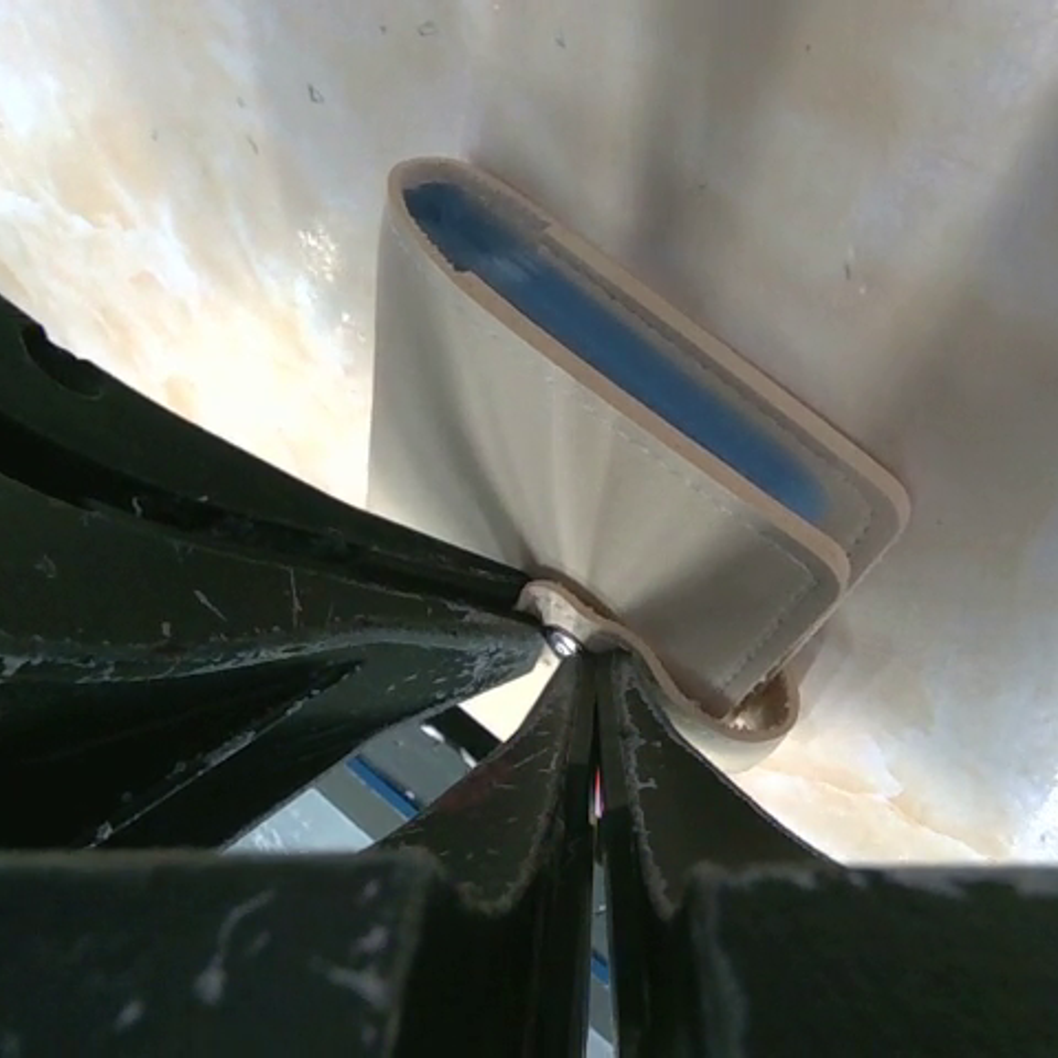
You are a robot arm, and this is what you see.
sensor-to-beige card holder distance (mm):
120
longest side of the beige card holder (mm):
73
